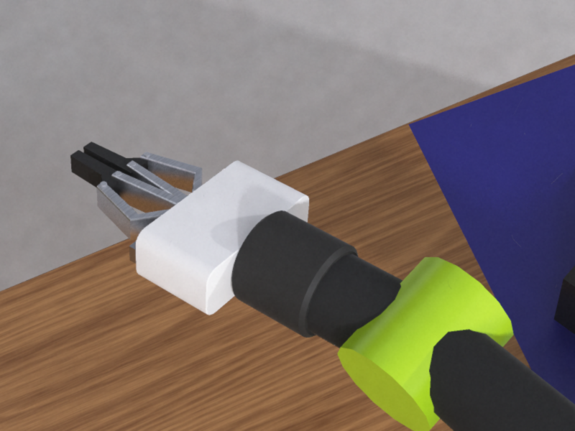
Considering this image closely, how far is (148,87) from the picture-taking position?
88.91 inches

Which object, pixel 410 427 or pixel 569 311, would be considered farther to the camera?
pixel 569 311

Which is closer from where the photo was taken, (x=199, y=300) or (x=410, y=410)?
(x=410, y=410)

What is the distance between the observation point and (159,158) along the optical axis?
2.870 ft

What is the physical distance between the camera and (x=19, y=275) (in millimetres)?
2094

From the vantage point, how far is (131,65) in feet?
7.504

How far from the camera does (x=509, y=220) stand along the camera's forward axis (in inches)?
40.97

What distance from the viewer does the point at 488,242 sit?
103.2 centimetres

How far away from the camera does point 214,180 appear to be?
2.766 feet

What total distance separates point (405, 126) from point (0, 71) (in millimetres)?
1386

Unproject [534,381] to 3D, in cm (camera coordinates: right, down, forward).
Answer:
(14.0, 9.4, 69.7)

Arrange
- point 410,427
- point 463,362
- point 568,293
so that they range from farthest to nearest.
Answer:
point 568,293, point 410,427, point 463,362

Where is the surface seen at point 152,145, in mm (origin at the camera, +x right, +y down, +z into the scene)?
(-241, -125, 2197)

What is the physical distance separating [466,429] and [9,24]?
1843 millimetres

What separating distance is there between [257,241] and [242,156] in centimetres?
139.0

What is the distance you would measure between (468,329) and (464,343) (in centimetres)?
1.4

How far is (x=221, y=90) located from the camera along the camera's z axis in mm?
2240

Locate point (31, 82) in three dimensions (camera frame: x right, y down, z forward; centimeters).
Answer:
(-47.5, -24.8, 228.9)

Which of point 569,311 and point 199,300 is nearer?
point 199,300

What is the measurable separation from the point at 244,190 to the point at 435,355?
190 mm

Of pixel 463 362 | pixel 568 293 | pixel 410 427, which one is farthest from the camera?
pixel 568 293

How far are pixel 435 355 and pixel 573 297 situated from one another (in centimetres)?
25.4

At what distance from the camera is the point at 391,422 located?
38.00 inches
